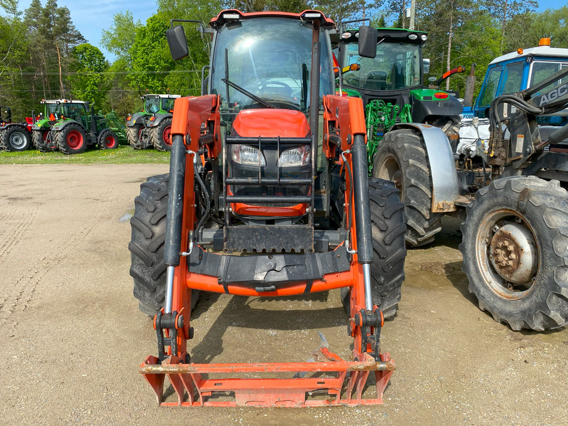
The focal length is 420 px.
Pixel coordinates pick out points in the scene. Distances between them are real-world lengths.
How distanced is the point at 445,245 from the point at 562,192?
8.01 ft

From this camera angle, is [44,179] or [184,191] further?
[44,179]

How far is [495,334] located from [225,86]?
3.05 m

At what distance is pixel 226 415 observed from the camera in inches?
94.7

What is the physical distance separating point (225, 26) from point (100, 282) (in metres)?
2.84

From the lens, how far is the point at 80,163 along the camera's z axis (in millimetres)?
15102

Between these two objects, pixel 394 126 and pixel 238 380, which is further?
pixel 394 126

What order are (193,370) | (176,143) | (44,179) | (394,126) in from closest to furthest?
1. (193,370)
2. (176,143)
3. (394,126)
4. (44,179)

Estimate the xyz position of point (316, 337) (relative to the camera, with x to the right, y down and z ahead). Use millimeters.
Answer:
(248, 962, 3223)

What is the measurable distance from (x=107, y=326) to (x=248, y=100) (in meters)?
2.25

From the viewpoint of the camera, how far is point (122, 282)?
14.2 feet

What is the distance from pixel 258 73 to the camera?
370 centimetres

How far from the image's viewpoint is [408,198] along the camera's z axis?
4.52m

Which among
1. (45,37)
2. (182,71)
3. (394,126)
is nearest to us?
(394,126)

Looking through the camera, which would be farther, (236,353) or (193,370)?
(236,353)

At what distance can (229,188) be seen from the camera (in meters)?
3.01

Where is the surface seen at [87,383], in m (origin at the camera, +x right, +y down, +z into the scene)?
(-1.27, 1.10, 2.70)

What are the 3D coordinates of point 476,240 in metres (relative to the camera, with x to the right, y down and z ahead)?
(1.66, 0.24, 3.60)

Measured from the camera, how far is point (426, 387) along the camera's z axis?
8.66 ft

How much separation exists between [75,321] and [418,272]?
11.1ft

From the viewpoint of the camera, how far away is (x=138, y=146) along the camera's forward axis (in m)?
19.2

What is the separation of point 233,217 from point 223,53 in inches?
63.5

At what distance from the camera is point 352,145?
2.82m
